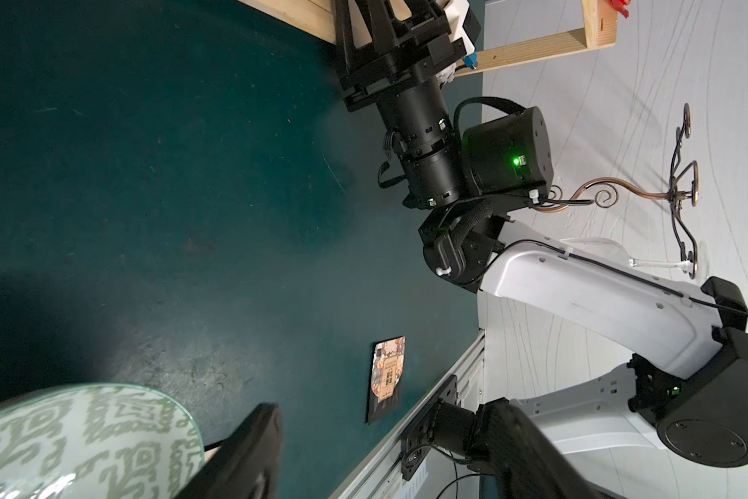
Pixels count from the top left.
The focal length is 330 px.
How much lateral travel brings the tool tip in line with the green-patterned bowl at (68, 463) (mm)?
That's 155 mm to the left.
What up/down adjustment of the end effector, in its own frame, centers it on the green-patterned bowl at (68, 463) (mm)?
It's 78 mm down.
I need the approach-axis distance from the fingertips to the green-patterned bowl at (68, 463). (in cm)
3.5 cm or so.
